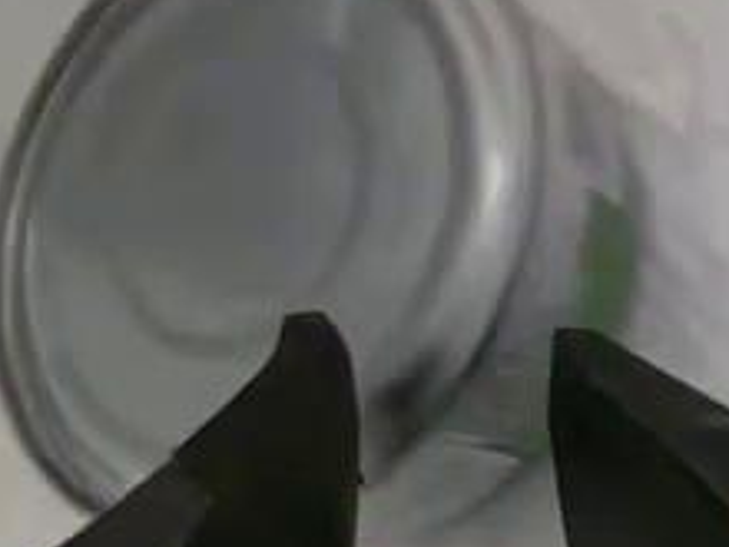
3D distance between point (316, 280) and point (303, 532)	6 centimetres
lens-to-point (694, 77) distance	14 centimetres
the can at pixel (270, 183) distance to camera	13 centimetres
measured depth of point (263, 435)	8 centimetres
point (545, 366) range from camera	13 centimetres
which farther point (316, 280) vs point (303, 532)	Point (316, 280)
